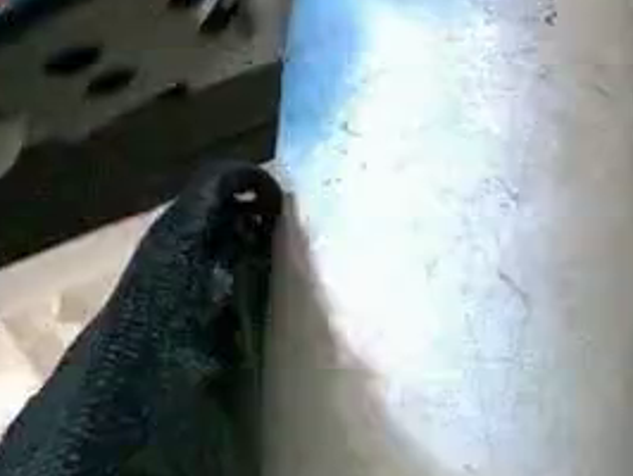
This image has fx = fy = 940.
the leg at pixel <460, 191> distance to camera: 8.8 cm.
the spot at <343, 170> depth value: 9.2 cm.
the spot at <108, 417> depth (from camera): 7.2 cm.
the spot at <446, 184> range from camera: 8.8 cm.
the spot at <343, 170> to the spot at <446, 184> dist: 1.0 cm.
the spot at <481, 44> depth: 9.0 cm.
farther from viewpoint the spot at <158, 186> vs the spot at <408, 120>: The spot at <158, 186>.
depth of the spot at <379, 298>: 8.7 cm.
